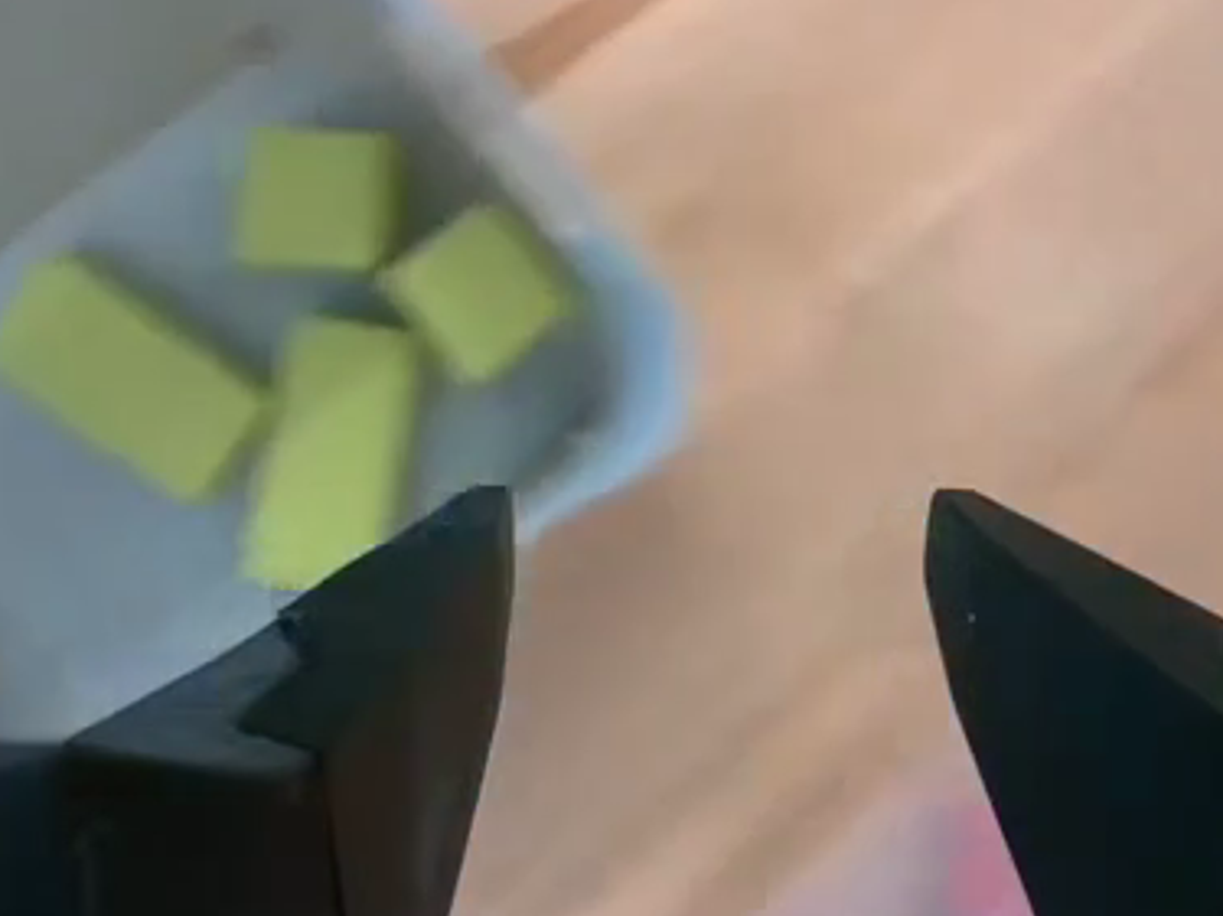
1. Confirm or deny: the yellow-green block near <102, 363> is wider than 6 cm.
No.
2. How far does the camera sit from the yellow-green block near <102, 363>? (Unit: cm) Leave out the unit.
23.6
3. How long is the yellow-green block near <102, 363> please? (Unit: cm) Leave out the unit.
6.2
